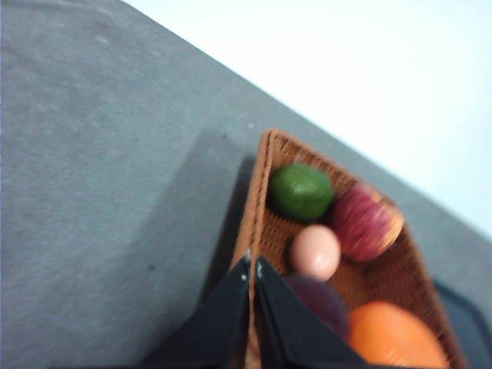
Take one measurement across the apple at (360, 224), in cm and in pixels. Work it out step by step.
Actual span ≈ 6.9 cm
Edges: (335, 203), (388, 247)
Span in pixels = √((388 − 335)² + (247 − 203)²) = 69 px
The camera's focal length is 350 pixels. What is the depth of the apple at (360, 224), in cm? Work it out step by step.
Distance = focal length × actual span / span in pixels = 350 × 6.9 / 69 = 35.0 cm
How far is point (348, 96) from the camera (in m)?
0.708
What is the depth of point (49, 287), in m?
0.204
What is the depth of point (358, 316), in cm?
24.5
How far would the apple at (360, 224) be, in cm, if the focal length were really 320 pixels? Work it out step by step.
Distance = focal length × actual span / span in pixels = 320 × 6.9 / 69 = 32.0 cm
